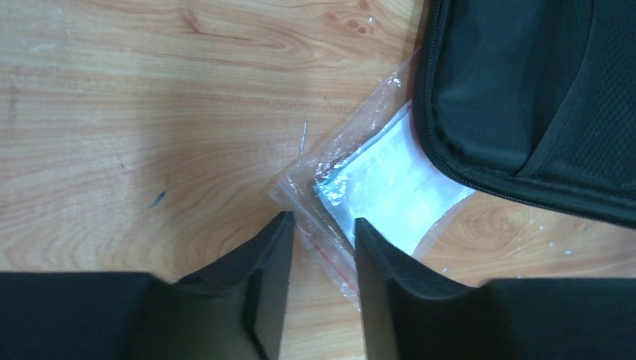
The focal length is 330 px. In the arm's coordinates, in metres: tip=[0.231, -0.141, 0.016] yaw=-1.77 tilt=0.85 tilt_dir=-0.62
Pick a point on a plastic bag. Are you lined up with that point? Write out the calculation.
Plastic bag: pixel (367, 176)
Spot straight below the gripper: (314, 219)
Error right in the picture ≈ 0.027 m
Error up in the picture ≈ 0.021 m
Picture right, in the arm's axes = (cos(yaw), sin(yaw)) = (cos(-1.77), sin(-1.77)) = (-0.198, -0.980)
Picture up, in the arm's axes = (-sin(yaw), cos(yaw)) = (0.980, -0.198)
Move = error right * picture right + error up * picture up = 0.027 * (-0.198, -0.980) + 0.021 * (0.980, -0.198) = (0.015, -0.031) m
Goal = tip + move = (0.231, -0.141) + (0.015, -0.031) = (0.246, -0.172) m
Length of the move = sqrt(0.015^2 + (-0.031)^2) = 0.034 m
Lined up (within 0.02 m)? 0.034 >= 0.02, so no
